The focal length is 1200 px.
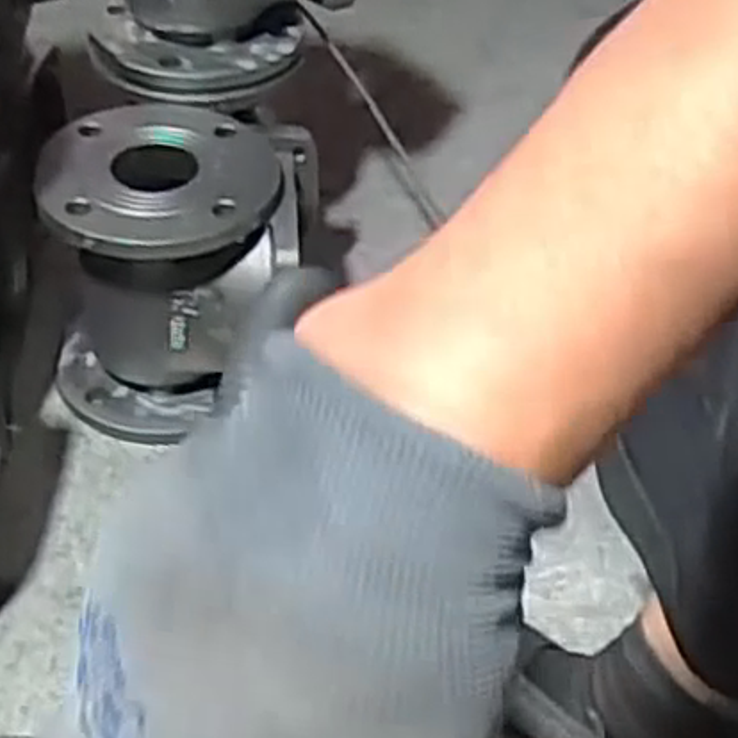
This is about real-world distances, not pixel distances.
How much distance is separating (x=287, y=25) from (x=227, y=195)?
0.170 meters

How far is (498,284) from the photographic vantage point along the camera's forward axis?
0.843 feet

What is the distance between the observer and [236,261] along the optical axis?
810mm

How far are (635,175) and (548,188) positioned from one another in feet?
0.059

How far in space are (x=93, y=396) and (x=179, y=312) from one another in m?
0.128

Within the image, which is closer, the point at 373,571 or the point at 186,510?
the point at 373,571

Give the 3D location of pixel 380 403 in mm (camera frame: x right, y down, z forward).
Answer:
(2, 7, 242)

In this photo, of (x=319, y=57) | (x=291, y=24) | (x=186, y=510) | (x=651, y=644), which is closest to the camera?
(x=186, y=510)

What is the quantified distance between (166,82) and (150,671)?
0.692 m

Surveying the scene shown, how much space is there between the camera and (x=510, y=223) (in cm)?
26.3

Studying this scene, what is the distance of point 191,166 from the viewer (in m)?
0.838

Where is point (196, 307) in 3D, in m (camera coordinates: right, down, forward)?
(-0.120, -0.043, 0.830)

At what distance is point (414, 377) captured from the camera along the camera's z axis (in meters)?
0.245

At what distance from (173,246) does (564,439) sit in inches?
22.22

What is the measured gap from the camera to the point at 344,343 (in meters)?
0.254

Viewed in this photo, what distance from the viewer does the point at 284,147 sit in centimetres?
89.6

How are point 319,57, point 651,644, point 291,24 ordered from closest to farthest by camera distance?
point 651,644
point 291,24
point 319,57

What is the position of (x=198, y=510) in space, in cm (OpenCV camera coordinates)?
(-3.7, 3.1, 25.7)

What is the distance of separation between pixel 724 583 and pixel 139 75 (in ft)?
1.877

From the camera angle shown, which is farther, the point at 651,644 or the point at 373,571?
the point at 651,644

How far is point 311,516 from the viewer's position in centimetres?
24.1

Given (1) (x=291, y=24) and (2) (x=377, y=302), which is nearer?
(2) (x=377, y=302)

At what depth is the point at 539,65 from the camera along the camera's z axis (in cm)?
131.0
